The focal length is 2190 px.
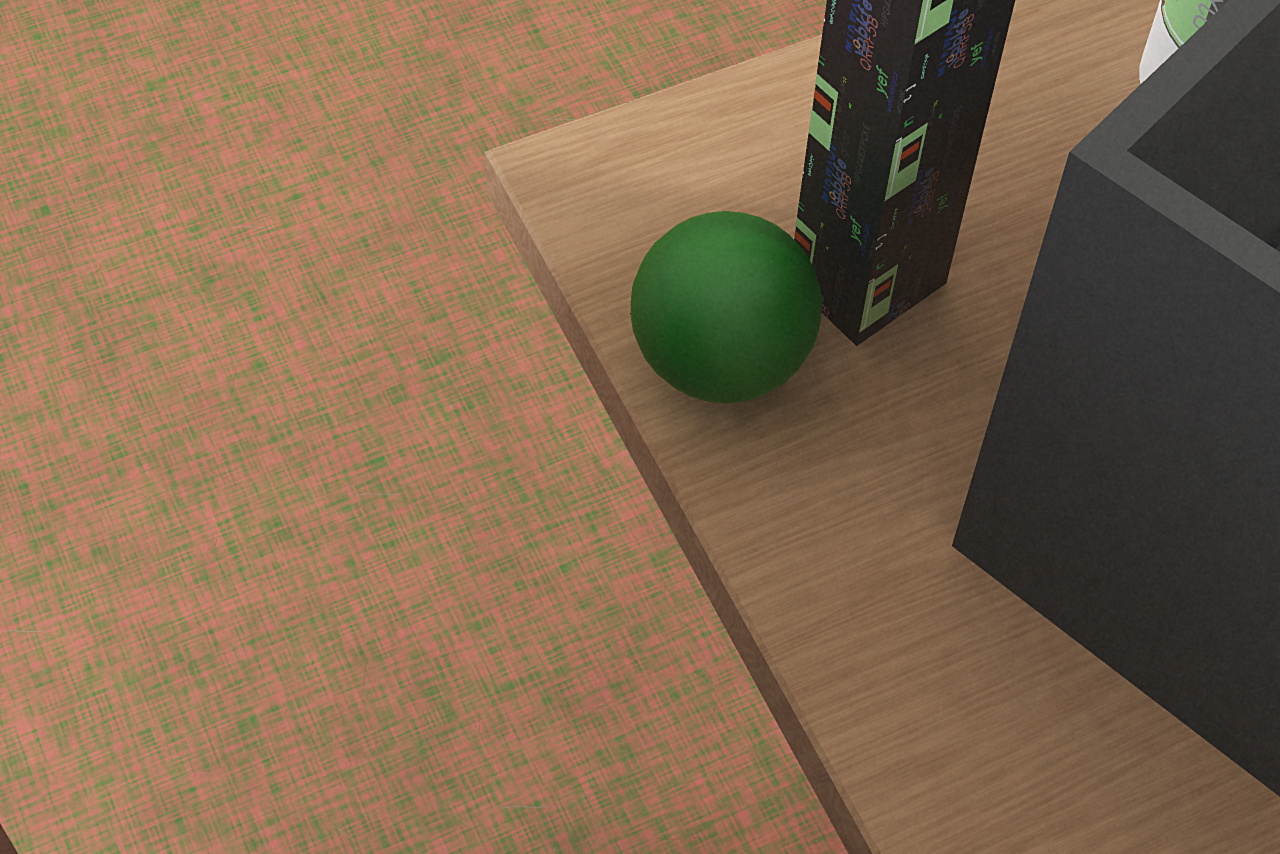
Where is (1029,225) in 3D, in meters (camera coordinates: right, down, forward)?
(0.152, -0.079, 0.855)

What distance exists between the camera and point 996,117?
88.4 centimetres

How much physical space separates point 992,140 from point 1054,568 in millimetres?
214

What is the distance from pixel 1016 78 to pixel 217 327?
3.173ft

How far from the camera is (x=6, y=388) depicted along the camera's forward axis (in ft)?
5.55

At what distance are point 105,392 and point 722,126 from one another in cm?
93.4

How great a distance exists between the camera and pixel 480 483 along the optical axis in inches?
65.26

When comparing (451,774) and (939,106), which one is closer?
(939,106)

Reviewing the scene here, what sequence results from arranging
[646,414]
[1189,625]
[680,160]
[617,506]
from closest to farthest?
[1189,625] < [646,414] < [680,160] < [617,506]

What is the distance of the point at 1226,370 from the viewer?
60.4 centimetres

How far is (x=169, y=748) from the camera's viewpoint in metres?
1.54

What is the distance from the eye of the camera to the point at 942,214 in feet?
2.59

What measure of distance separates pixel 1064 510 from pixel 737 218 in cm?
15.7

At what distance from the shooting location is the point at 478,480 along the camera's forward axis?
65.31 inches

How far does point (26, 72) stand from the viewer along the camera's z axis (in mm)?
1862

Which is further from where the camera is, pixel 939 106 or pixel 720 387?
pixel 720 387

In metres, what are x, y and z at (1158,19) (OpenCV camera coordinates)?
(0.206, -0.162, 0.867)
